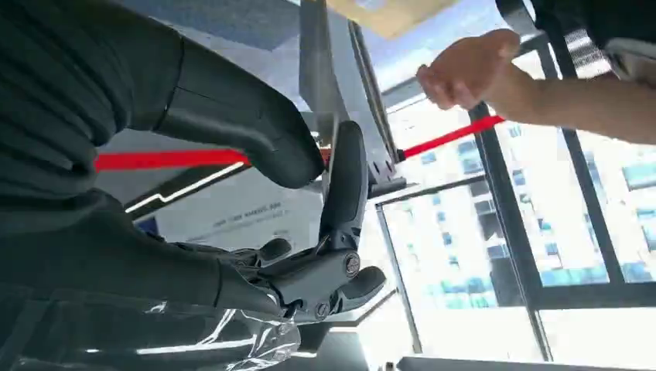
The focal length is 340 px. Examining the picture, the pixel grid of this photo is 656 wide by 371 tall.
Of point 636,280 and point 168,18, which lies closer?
point 168,18

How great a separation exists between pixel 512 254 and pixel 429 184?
114.4cm

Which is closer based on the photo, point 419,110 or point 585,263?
point 585,263

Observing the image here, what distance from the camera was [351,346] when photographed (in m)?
3.314

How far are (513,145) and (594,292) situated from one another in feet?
4.920

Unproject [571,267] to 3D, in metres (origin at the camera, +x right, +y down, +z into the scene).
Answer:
(2.235, 0.729, 3.053)

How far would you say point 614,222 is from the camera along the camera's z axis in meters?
2.846

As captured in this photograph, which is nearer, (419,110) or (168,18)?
(168,18)

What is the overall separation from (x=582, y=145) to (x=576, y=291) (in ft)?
4.379

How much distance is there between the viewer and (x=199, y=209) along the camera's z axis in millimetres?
4697

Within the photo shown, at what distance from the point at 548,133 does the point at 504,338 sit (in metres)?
2.186

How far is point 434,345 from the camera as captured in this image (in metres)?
4.039

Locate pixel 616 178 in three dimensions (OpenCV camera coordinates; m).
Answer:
(2.447, -0.078, 2.818)

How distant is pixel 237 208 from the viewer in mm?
4179

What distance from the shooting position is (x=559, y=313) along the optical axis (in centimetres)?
316.6

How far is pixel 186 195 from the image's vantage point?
487.0 centimetres

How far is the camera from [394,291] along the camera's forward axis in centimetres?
405.2
